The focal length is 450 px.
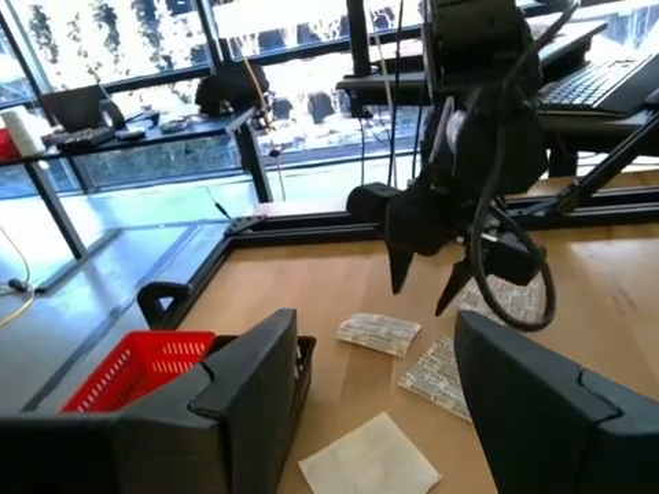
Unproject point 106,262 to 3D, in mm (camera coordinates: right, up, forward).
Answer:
(-1353, -97, 2695)

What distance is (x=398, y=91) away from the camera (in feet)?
3.363

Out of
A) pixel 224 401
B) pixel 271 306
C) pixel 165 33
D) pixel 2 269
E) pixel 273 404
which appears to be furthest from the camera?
pixel 165 33

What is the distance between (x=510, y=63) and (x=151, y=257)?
2.606 meters

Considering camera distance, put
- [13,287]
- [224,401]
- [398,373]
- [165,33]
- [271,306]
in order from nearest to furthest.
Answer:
[224,401] < [398,373] < [271,306] < [13,287] < [165,33]

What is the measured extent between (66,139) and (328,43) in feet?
5.675

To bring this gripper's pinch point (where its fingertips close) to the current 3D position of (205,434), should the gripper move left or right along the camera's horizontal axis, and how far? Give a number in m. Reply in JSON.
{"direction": "left", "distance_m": 0.026}

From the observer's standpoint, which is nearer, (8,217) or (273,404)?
(273,404)

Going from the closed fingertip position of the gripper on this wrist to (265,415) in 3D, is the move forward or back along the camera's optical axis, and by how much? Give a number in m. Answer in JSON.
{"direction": "back", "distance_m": 0.032}

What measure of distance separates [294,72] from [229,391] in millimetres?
3263

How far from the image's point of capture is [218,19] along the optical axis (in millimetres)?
3009

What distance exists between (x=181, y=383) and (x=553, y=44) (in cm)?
121.1

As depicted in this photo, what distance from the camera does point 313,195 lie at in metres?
2.823

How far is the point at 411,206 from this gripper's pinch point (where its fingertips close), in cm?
26.7

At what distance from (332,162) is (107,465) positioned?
327.5 cm

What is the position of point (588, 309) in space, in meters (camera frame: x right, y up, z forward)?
(0.280, -0.068, 0.475)

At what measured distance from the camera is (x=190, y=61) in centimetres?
319.0

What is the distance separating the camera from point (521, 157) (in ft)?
0.981

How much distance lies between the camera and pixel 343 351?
49.1 cm

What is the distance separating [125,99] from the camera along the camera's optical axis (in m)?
3.377

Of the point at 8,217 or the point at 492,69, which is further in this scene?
the point at 8,217

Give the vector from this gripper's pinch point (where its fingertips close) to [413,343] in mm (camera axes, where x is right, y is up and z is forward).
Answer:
(81, -85, 372)

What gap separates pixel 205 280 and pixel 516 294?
0.429m

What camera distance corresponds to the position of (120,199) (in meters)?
3.613

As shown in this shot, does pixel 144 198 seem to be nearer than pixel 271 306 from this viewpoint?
No

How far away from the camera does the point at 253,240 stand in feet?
2.438

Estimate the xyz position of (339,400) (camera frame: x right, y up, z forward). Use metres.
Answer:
(0.010, -0.149, 0.431)
